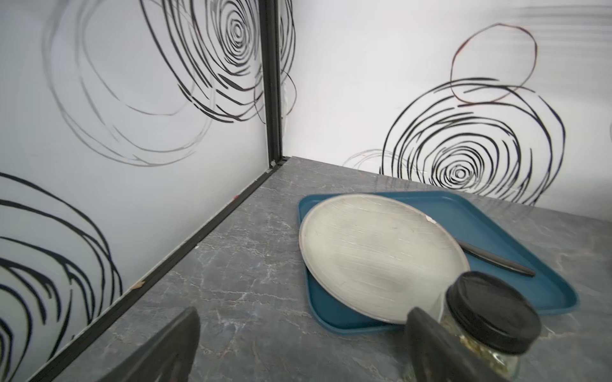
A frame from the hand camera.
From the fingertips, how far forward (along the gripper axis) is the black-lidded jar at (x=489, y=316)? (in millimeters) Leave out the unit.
15

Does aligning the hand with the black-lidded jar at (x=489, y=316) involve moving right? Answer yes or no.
yes

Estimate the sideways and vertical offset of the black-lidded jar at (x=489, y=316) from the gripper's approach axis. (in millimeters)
right 104, down 24

